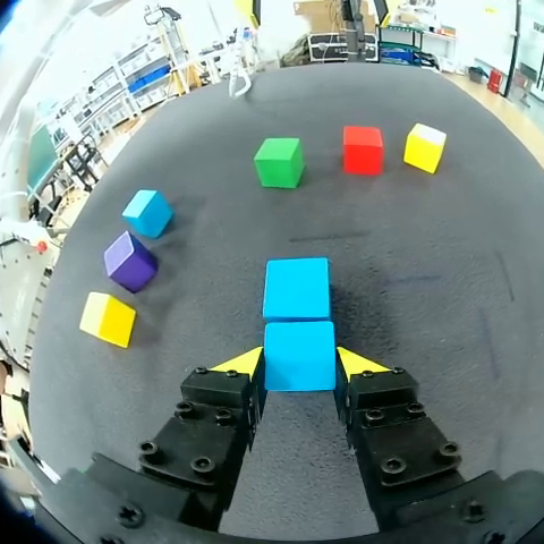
gripper aperture needed for the blue cube at (300, 356)? Somewhere near 1.1 inches.
How far is the blue cube at (300, 356) from me, looking through this camera? Roughly 3.6 inches.
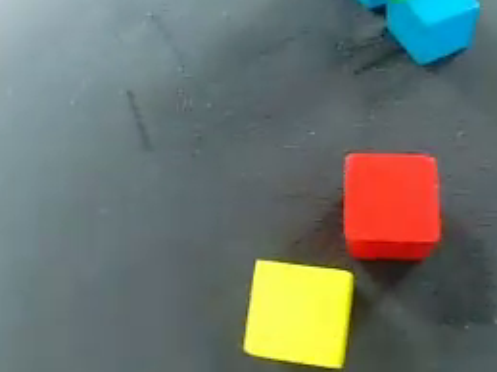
gripper aperture needed for the yellow cube at (302, 311)? Somewhere near 1.3 inches.
How far is the red cube at (390, 202) from me, looking through this camera? Roughly 5.2 inches.
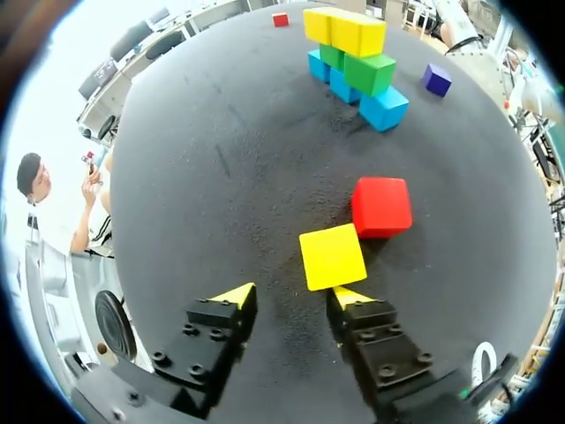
gripper aperture needed for the loose yellow cube at (333, 256)? Somewhere near 1.3 inches.
How far is the loose yellow cube at (333, 256) from me, looking through this camera? Roughly 3.7 inches.
